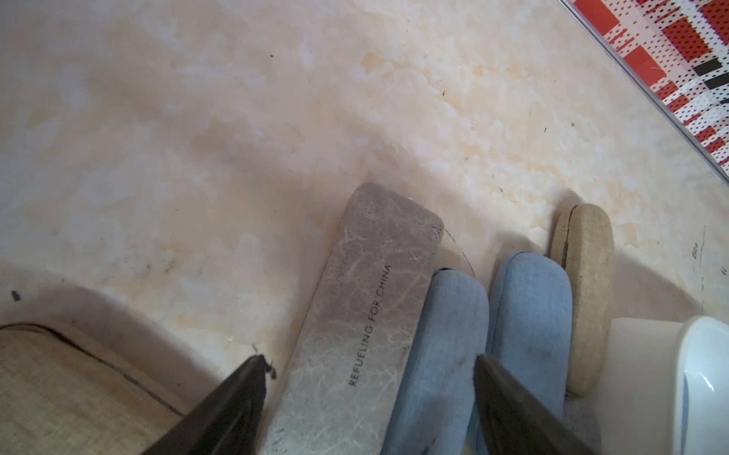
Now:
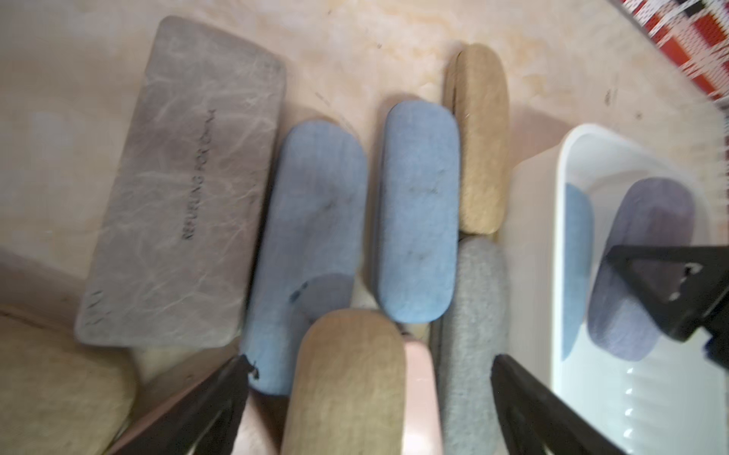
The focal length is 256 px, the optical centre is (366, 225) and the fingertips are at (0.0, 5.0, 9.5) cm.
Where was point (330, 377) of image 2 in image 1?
out of view
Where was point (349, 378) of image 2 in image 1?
out of view
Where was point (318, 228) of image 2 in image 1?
[451, 384]
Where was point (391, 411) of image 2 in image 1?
out of view
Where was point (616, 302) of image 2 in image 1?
out of view
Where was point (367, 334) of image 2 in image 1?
out of view
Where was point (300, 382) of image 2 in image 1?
out of view
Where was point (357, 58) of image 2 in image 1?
[482, 201]
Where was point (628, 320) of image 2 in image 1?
out of view
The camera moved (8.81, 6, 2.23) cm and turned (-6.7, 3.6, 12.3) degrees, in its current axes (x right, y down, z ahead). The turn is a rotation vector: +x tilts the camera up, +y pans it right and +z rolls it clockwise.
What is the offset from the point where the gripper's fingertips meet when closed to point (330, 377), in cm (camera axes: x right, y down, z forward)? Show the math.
Same point in image 1: out of view, so can't triangulate
Estimated depth ≈ 12.0 cm
Right of the camera ≈ -1.7 cm
Down from the camera ≈ 6.7 cm
From the fingertips = (right, down, depth) - fingertips = (-1.7, 6.7, 12.0) - (0.0, 5.0, 9.5) = (-1.7, 1.7, 2.5) cm
Would closing now pinch that exact spot? no
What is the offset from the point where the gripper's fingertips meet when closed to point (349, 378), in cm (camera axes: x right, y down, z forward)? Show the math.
Same point in image 1: out of view, so can't triangulate
Estimated depth ≈ 12.1 cm
Right of the camera ≈ -0.8 cm
Down from the camera ≈ 6.8 cm
From the fingertips = (right, down, depth) - fingertips = (-0.8, 6.8, 12.1) - (0.0, 5.0, 9.5) = (-0.8, 1.8, 2.6) cm
Would closing now pinch that exact spot? no
